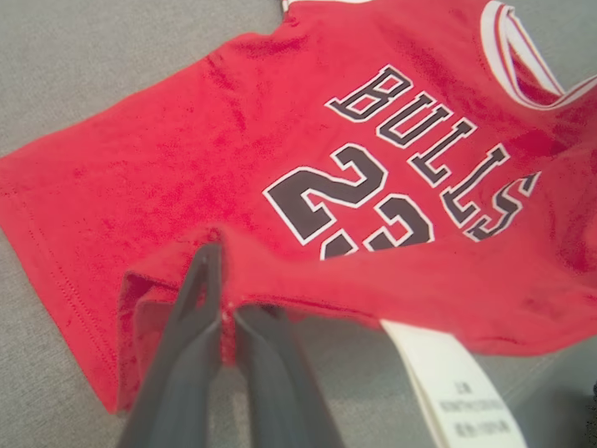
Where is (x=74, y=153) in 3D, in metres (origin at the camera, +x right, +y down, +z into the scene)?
(-0.142, -0.045, 0.242)

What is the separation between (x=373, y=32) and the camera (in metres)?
0.328

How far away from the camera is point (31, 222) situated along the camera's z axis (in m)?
0.221

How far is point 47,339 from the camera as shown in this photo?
0.207 metres

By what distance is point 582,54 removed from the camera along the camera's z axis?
1.298ft

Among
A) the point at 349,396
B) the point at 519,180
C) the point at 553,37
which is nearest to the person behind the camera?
the point at 349,396

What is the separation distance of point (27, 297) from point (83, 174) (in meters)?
0.079

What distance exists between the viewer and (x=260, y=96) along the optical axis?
0.287 metres

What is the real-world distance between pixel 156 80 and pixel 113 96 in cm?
3.2

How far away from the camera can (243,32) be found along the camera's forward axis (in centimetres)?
31.1

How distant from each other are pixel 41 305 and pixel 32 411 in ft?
0.175

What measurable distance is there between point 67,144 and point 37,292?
0.095m

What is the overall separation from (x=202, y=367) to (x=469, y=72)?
1.040ft

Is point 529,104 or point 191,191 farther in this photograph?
point 529,104

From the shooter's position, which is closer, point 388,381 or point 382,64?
point 388,381

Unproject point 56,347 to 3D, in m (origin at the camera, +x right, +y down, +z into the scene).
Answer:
(-0.129, 0.067, 0.207)

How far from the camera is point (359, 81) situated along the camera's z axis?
0.311 meters

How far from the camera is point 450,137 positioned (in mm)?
303

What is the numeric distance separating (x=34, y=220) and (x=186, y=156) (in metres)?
0.099

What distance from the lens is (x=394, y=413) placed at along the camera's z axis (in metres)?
0.254

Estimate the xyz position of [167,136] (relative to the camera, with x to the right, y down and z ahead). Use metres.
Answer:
(-0.087, -0.058, 0.261)

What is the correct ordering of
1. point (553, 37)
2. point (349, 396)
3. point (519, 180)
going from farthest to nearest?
point (553, 37) → point (519, 180) → point (349, 396)

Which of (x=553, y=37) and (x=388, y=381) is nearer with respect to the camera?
(x=388, y=381)
